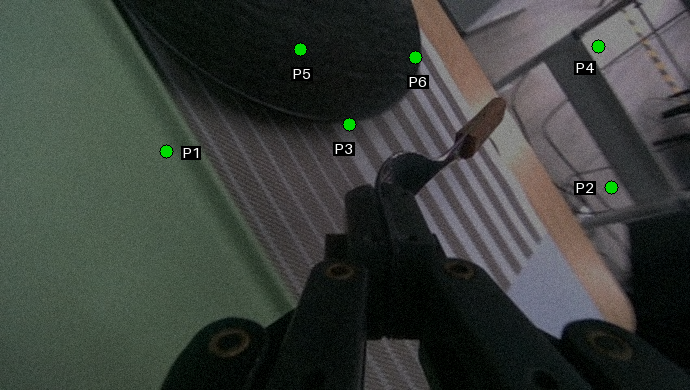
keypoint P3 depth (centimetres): 23
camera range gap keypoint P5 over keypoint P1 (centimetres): 6
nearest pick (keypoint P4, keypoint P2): keypoint P2
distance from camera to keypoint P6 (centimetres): 26
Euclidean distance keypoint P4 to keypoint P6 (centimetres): 317
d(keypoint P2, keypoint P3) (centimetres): 267
